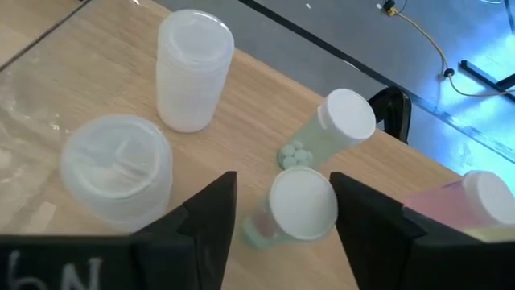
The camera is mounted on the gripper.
Relative to the camera, what is the 3D location of the white-capped bottle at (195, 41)? Give three values in cm along the axes x right, y down, z forward.
-2.5, -4.1, 10.6
